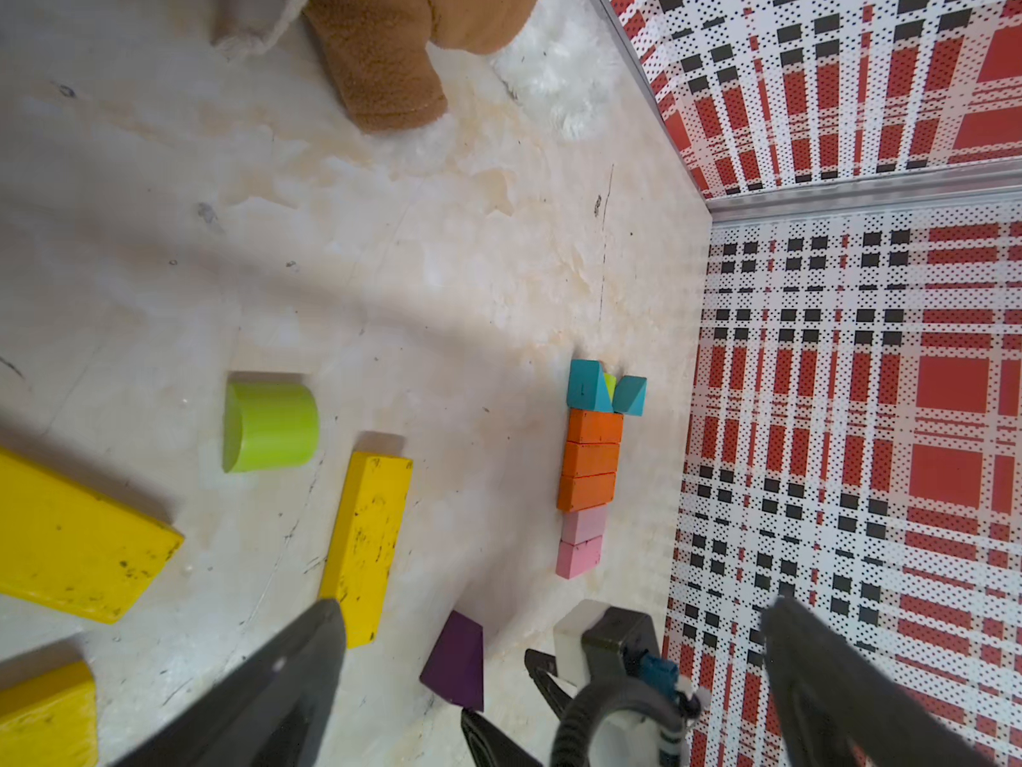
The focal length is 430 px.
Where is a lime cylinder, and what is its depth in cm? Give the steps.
Pixel: (271, 437)
Edge pixels: (270, 468), (271, 382)
Span in the image = sqrt((271 - 270)**2 + (468 - 382)**2) = 86 px
True span ~ 3.3 cm
Distance from the camera = focal length * true span / span in the image = 430 * 3.3 / 86 = 16.5 cm
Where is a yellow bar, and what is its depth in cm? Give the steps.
Pixel: (377, 477)
Edge pixels: (331, 543), (393, 556)
Span in the image = sqrt((393 - 331)**2 + (556 - 543)**2) = 63 px
True span ~ 3.1 cm
Distance from the camera = focal length * true span / span in the image = 430 * 3.1 / 63 = 21.2 cm
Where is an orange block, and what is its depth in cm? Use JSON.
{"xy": [591, 426], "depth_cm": 40.2}
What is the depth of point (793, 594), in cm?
63.9
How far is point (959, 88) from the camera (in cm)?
46.2
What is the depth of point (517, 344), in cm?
32.3
